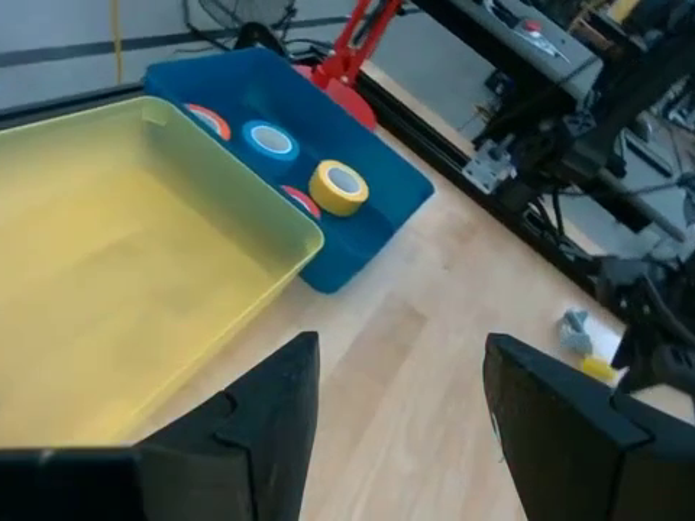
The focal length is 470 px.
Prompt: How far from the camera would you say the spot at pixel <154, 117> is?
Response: Roughly 15.2 in.

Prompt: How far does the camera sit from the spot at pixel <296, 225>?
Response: The depth is 14.8 in.

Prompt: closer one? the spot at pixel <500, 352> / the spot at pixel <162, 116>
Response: The spot at pixel <500, 352> is in front.

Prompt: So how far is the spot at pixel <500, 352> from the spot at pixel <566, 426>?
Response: Roughly 1.0 in.

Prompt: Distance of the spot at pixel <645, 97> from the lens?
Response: Close to 21.5 in.

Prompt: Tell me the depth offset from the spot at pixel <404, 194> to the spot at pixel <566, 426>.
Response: -18.0 in, approximately.

